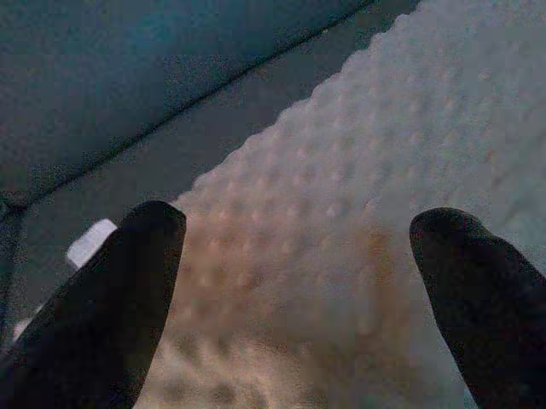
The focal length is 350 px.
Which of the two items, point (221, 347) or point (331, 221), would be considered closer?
point (221, 347)

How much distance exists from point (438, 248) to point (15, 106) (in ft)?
1.307

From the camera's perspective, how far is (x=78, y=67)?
333 millimetres

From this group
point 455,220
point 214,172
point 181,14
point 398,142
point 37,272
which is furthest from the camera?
point 181,14

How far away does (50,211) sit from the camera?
13.62 inches

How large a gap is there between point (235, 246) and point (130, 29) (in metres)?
0.301

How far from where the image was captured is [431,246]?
0.300 feet

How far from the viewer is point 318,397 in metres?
0.094

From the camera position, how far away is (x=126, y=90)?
350 mm

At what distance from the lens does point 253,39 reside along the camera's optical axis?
37.0cm

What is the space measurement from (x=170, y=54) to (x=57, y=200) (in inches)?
7.41

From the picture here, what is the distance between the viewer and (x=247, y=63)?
37.6cm

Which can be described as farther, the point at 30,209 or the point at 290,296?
the point at 30,209

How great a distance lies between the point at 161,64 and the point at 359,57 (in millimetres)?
236

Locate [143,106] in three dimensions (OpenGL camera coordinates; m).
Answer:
(-0.138, 0.103, -0.359)

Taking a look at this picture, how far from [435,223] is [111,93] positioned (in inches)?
13.76

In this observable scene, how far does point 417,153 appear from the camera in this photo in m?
0.140

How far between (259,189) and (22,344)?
0.343 ft

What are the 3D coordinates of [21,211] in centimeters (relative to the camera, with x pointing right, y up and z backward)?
(-27.3, -0.6, -36.9)

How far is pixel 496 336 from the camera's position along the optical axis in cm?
6.6

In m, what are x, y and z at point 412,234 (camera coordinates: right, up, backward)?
(0.040, -0.009, -0.103)

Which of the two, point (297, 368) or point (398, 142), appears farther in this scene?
point (398, 142)

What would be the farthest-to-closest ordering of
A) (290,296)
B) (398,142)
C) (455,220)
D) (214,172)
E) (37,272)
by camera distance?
(37,272), (214,172), (398,142), (290,296), (455,220)
